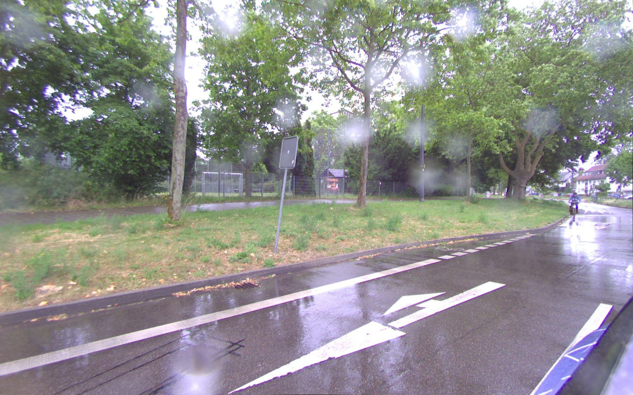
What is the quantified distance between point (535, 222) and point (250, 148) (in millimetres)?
14679

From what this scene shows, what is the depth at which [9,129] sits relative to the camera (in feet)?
46.6

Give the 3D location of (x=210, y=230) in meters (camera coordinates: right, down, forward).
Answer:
(-2.49, 0.87, 8.00)

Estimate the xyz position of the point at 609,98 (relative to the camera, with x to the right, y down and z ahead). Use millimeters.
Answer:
(20389, -6284, 22470)

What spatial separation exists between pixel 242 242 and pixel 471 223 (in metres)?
9.70

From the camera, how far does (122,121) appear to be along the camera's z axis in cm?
1376

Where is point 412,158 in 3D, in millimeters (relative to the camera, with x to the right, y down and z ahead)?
(10670, -3658, 34953)

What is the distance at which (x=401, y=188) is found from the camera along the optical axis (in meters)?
31.7

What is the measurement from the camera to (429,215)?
43.9 feet

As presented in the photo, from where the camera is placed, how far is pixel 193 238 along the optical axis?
7299 mm

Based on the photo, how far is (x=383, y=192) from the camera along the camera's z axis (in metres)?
28.9

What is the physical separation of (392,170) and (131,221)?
978 inches

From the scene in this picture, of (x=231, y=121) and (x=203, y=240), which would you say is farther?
(x=231, y=121)

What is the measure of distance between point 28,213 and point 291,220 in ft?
29.0

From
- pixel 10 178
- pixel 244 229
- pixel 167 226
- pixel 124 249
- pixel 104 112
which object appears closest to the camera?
pixel 124 249

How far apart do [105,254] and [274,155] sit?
14.9 meters

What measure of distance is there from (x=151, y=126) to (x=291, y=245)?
10227mm

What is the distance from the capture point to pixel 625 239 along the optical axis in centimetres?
1076

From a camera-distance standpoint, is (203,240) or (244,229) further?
(244,229)

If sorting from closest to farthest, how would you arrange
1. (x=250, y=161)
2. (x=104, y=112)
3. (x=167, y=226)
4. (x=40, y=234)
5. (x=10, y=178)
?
1. (x=40, y=234)
2. (x=167, y=226)
3. (x=10, y=178)
4. (x=104, y=112)
5. (x=250, y=161)

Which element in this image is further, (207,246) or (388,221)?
(388,221)

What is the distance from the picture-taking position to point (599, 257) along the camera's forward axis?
767 cm

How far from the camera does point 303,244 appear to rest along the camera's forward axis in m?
7.60
